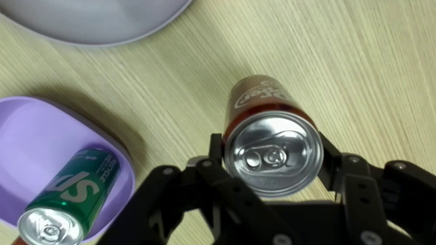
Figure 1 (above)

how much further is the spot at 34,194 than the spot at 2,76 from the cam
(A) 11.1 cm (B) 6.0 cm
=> B
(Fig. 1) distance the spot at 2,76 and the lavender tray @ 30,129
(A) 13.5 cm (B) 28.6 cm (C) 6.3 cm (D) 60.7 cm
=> C
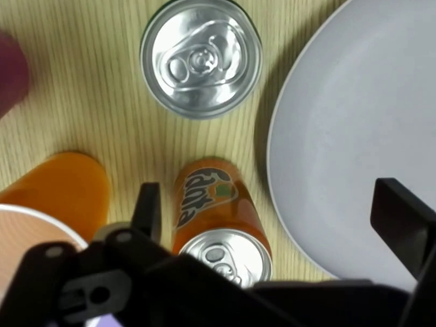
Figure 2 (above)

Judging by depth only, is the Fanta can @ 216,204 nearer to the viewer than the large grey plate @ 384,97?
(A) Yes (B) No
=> A
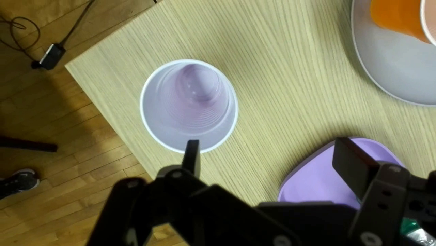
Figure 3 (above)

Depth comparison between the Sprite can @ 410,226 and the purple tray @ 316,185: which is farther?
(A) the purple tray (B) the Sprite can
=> A
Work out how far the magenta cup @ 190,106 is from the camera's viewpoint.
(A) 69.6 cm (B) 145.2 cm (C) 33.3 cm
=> C
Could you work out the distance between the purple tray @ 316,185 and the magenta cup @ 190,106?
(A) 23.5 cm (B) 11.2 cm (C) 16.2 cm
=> A
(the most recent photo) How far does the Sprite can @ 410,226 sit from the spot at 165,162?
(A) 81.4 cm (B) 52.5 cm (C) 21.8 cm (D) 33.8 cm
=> D
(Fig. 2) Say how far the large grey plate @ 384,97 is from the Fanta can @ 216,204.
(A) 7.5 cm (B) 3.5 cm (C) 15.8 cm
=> C
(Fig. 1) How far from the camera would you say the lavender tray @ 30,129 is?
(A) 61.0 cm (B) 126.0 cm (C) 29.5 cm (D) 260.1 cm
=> C
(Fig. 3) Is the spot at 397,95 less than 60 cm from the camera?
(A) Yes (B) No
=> A
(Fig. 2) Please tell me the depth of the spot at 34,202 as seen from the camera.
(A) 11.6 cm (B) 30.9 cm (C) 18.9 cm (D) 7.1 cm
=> C
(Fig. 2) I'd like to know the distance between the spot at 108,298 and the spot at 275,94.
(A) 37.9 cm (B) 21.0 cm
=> B
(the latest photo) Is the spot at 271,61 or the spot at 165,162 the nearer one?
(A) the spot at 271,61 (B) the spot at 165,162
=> A
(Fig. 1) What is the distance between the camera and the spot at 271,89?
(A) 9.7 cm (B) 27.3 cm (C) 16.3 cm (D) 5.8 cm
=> C
